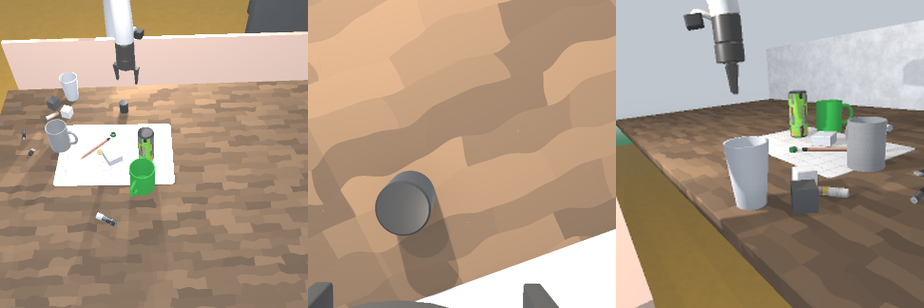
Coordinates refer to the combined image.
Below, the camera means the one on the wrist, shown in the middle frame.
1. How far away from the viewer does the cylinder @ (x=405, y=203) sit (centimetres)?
~25.3 centimetres
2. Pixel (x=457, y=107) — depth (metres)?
~0.290 metres
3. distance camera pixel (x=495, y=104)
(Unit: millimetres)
~290 millimetres
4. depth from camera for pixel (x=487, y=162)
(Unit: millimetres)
~295 millimetres
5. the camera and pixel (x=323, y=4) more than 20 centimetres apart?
yep
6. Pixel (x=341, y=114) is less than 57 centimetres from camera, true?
yep
